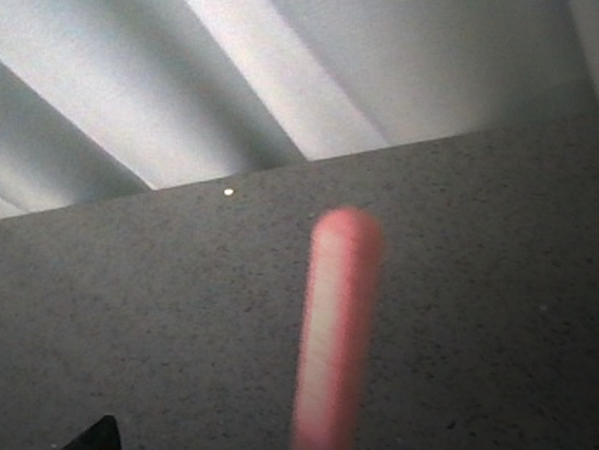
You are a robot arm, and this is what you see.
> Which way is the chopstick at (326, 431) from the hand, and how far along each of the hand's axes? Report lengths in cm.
Move 0.8 cm to the left, 0.1 cm up and 0.0 cm back.
